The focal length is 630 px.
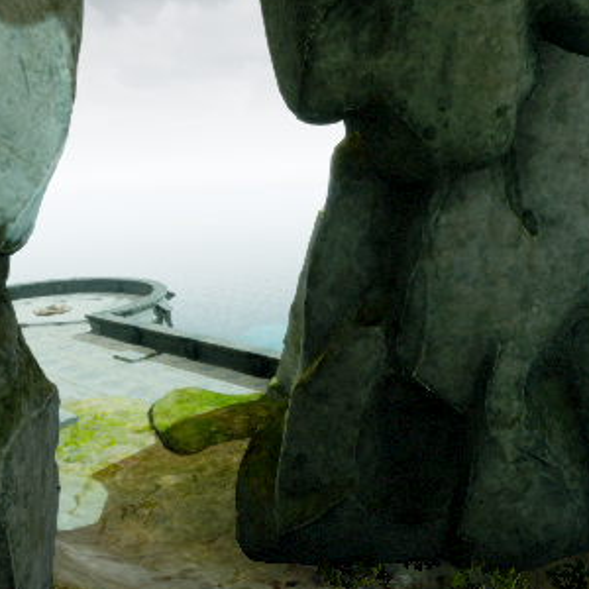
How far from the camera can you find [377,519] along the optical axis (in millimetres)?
9417

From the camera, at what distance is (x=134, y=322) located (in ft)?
88.0

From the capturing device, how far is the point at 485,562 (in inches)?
368

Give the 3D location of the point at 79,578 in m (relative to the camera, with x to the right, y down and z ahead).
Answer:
(-2.61, 3.47, 7.43)

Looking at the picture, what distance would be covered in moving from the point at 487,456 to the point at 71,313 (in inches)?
1108

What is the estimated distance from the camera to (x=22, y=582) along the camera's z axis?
5054mm

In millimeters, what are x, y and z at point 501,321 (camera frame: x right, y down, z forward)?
(2875, 400, 8685)

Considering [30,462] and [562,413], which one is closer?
[30,462]

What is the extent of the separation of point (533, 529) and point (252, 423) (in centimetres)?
803

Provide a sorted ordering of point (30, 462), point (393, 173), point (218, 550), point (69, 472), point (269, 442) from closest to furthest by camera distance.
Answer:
point (30, 462) < point (393, 173) < point (218, 550) < point (269, 442) < point (69, 472)

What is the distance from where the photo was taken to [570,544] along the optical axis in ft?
31.0

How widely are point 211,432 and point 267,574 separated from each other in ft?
19.5

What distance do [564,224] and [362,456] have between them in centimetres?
437

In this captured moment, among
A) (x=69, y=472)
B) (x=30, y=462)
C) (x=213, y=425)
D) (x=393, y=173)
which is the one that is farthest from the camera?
(x=213, y=425)

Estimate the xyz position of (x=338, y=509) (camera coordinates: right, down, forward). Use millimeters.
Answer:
(668, 3250, 9208)

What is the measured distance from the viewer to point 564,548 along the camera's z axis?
9.43 meters

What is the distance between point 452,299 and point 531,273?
114 centimetres

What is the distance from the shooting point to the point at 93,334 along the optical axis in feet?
94.2

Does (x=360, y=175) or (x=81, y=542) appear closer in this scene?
(x=360, y=175)

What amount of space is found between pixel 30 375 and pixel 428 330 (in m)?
5.30

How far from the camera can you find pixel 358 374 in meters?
9.17

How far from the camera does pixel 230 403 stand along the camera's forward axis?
16931 millimetres
